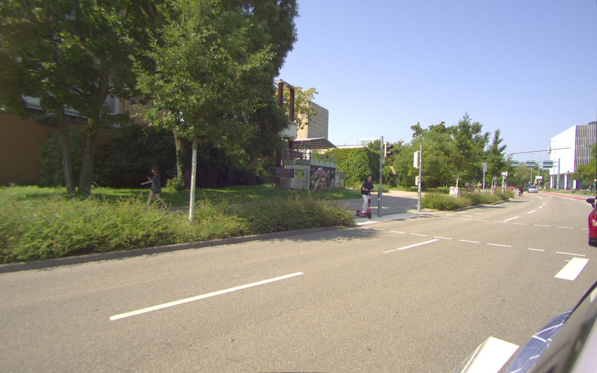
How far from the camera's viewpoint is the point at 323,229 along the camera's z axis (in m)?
9.86

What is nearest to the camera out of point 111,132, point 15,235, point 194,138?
point 15,235

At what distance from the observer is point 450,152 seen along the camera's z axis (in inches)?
811

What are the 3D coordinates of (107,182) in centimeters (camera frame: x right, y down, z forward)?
(-1291, 0, 2129)

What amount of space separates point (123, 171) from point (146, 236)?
1996 centimetres

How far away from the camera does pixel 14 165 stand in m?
19.6

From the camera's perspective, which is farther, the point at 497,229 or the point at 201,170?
the point at 201,170

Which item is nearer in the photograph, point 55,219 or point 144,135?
point 55,219

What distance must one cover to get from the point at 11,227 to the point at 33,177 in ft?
62.9

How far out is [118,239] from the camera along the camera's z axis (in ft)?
20.2

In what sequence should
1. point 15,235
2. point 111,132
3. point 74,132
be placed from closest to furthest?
point 15,235 → point 74,132 → point 111,132

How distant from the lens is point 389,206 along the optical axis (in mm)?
17554

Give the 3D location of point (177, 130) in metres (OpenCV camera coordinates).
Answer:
(-2.99, -1.28, 7.87)

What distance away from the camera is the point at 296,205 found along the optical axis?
9.33m

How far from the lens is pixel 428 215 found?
1470 cm

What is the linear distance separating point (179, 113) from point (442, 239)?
25.2 feet

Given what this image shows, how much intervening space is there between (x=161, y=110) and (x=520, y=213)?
1765 cm

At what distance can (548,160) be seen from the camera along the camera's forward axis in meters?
72.3

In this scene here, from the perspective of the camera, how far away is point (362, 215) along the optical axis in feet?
44.3

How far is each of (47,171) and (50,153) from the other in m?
1.20

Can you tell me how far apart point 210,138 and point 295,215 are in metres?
3.33

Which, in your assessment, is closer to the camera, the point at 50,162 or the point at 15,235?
the point at 15,235

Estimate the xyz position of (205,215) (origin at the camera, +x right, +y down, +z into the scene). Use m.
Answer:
(-2.30, 0.81, 8.04)
